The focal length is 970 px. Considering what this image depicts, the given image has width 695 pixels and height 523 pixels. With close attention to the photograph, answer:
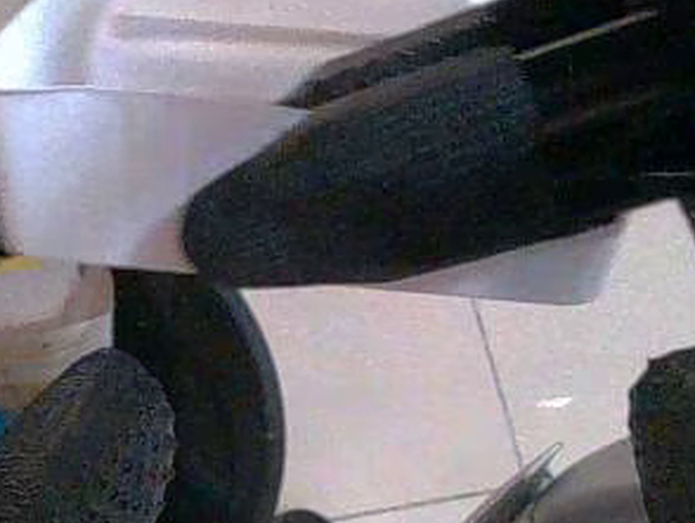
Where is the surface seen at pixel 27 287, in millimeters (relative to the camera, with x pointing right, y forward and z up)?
(-167, 498, -14)

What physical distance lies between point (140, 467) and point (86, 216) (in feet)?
0.226

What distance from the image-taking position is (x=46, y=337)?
0.511 metres

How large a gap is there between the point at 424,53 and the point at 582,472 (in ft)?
0.901

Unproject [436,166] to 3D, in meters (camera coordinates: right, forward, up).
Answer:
(0.011, 0.127, 0.012)

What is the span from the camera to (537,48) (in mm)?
127

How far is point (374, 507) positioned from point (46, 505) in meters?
0.676

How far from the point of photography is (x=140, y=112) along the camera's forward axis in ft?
0.464

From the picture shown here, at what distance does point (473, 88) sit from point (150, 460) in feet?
0.205

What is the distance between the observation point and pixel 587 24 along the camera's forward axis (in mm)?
136

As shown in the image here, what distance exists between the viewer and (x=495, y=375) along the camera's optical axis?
2.670ft

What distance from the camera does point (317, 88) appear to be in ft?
0.481

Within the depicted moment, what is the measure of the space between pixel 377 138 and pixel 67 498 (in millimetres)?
69

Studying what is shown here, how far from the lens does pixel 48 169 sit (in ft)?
0.489

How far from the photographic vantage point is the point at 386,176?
0.128m

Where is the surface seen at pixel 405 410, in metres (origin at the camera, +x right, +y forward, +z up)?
(0.046, 0.770, -0.120)

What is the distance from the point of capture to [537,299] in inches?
6.26
